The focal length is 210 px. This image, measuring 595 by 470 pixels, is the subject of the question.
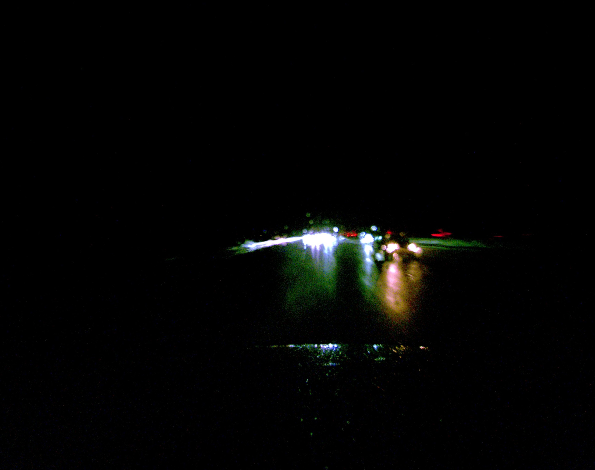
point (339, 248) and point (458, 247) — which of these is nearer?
point (458, 247)

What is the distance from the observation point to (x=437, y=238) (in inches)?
844

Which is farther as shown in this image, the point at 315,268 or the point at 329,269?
the point at 315,268

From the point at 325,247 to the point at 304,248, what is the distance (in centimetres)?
275

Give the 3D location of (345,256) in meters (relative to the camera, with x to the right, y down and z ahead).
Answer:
(3.40, 1.40, 15.06)

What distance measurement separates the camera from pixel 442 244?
19439 mm

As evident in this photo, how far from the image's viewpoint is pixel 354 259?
44.8 ft

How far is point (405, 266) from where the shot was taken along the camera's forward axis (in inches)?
394

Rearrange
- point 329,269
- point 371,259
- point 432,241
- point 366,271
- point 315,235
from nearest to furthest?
point 366,271
point 329,269
point 371,259
point 432,241
point 315,235

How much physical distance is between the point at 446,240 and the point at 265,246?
18.4 metres

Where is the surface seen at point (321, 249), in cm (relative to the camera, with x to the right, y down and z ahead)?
(258, 136, 2314)

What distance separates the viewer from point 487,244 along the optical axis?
14.6 metres

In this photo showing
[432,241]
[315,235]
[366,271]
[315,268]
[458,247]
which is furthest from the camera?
[315,235]

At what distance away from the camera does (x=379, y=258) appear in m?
13.5

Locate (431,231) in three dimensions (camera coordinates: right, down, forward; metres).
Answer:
(39.42, -1.68, 61.89)

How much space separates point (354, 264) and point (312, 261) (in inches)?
116

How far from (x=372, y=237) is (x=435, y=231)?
5524 cm

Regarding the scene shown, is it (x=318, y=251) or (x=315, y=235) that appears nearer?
(x=318, y=251)

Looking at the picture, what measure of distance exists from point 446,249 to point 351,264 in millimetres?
12061

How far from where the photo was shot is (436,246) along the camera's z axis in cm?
2011

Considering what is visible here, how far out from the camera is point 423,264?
10.7 meters

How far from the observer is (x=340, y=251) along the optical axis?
19.4 m

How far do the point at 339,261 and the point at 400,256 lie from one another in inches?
196
